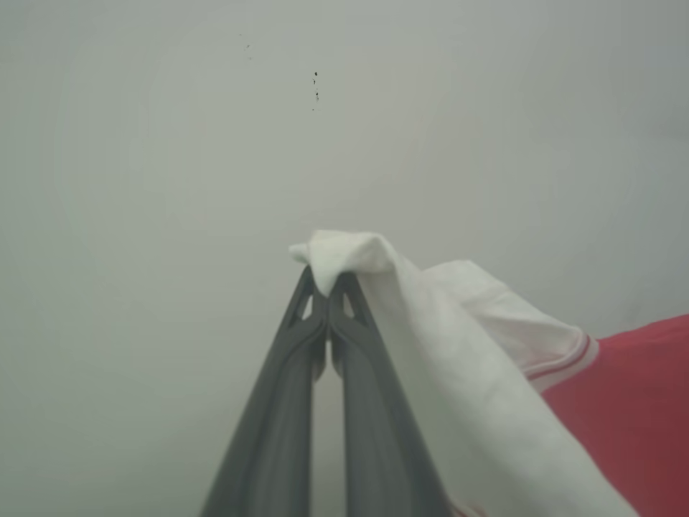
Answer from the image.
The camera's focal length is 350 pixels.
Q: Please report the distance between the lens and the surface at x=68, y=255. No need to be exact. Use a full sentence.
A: The distance from the camera to the surface at x=68, y=255 is 0.43 m.
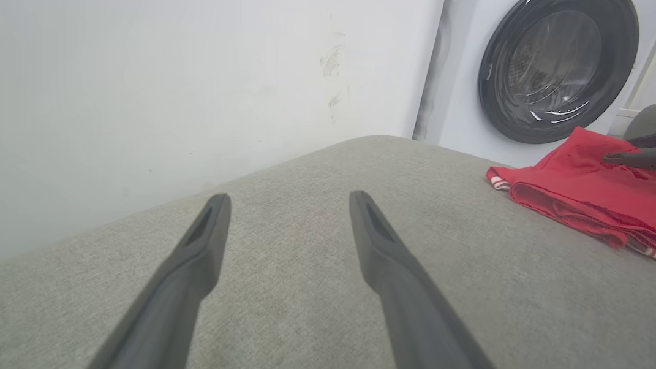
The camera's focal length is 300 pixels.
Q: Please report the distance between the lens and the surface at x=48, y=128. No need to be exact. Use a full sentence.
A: The distance from the camera to the surface at x=48, y=128 is 0.31 m.
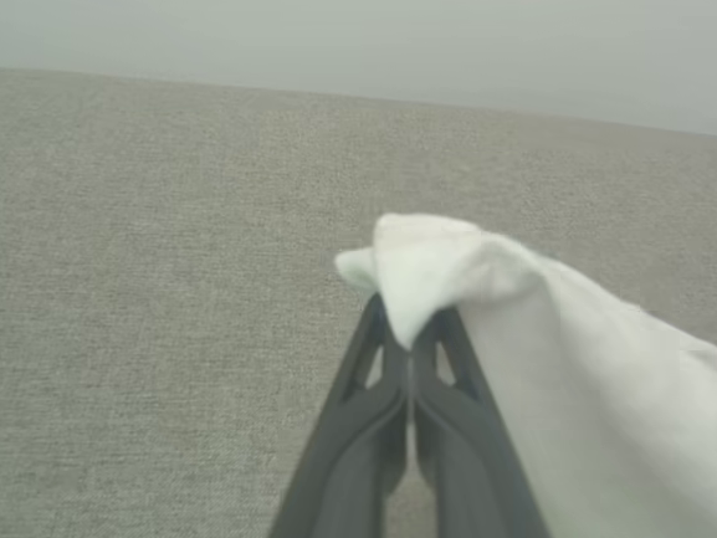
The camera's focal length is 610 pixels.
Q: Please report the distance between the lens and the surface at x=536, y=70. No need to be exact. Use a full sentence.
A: The distance from the camera to the surface at x=536, y=70 is 0.63 m.
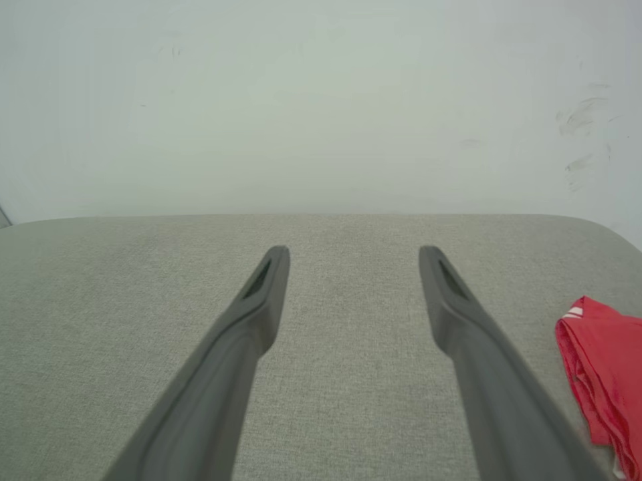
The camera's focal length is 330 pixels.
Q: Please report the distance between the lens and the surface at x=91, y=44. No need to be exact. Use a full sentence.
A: The distance from the camera to the surface at x=91, y=44 is 0.63 m.
